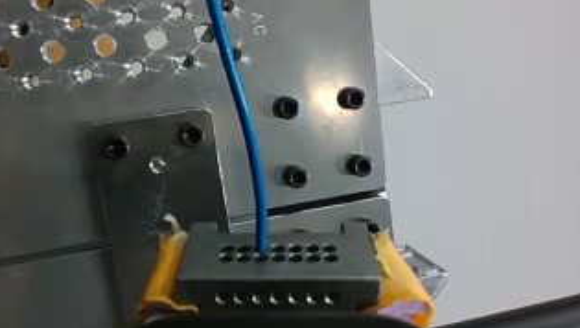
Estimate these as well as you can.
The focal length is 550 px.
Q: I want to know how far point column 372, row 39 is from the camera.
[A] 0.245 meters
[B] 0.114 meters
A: A
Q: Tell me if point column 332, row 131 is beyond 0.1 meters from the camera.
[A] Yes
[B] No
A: A
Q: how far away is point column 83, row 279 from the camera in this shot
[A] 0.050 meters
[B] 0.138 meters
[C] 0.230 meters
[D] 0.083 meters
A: C
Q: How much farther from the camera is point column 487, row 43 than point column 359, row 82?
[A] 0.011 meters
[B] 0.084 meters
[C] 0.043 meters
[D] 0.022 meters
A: C
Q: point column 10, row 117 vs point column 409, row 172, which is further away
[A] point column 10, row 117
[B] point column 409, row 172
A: B
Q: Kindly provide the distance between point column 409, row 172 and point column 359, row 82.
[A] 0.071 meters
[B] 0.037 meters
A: A
